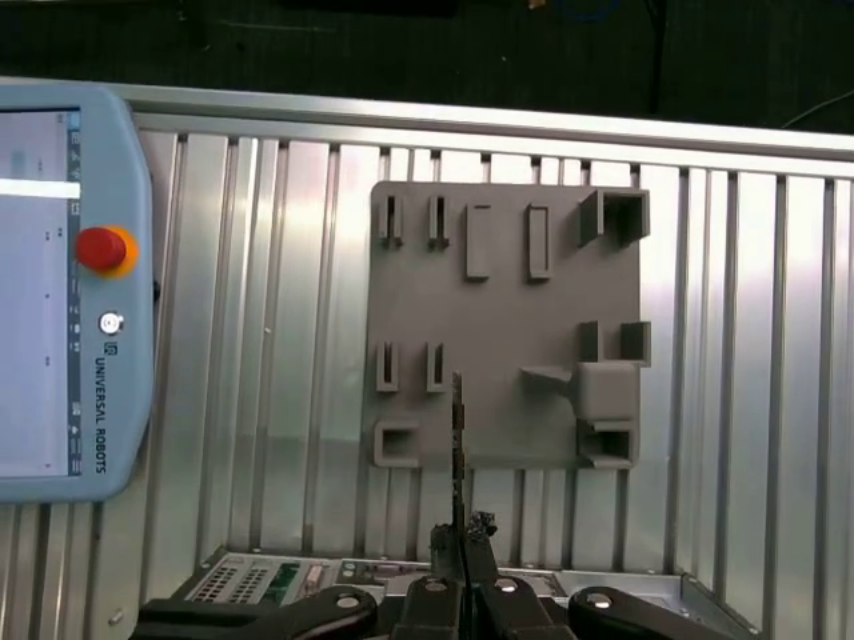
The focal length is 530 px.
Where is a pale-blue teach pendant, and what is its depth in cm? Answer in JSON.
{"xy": [67, 294], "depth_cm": 36.8}
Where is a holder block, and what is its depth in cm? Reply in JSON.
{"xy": [507, 307], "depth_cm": 40.2}
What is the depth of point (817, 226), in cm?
41.8
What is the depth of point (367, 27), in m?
1.222
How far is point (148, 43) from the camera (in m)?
1.216
